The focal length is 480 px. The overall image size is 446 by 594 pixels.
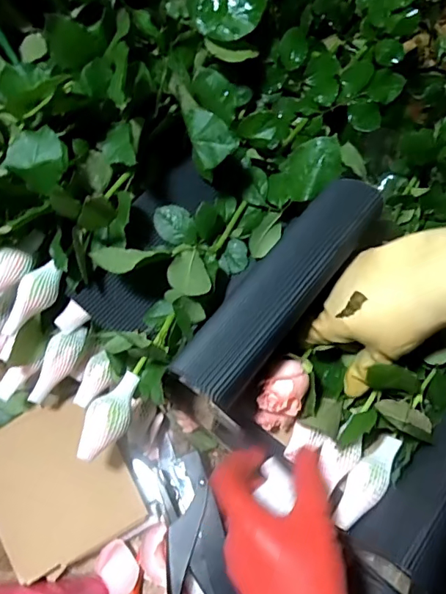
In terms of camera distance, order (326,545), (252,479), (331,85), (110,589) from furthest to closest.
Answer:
(331,85), (110,589), (252,479), (326,545)

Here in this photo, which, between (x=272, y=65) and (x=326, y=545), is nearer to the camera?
(x=326, y=545)

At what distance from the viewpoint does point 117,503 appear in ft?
1.53

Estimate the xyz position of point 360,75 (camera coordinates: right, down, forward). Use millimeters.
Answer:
(143, -230, 493)

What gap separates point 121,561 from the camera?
43.5 cm

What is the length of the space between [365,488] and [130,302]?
0.847 feet

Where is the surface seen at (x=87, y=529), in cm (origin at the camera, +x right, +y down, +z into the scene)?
(-12.7, 21.9, 44.8)

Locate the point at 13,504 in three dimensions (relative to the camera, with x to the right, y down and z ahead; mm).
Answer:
(-197, 195, 447)

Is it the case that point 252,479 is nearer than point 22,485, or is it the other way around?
point 252,479

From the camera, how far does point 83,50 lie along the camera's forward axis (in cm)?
43.6

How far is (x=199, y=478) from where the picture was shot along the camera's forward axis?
43.5 cm

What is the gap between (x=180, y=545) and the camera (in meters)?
0.42

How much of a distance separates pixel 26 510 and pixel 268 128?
427 mm

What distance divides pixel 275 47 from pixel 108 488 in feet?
1.62

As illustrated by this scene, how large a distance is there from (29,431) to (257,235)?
29.9 cm

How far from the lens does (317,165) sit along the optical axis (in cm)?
42.1

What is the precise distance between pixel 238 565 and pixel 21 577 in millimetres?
210

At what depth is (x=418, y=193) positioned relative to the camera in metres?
0.50

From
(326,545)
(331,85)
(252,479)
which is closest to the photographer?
(326,545)

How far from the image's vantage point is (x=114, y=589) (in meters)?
0.42

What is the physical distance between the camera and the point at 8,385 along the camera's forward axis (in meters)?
0.44

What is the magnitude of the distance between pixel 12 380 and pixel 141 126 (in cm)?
26.1

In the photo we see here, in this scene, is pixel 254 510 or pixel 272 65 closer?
pixel 254 510
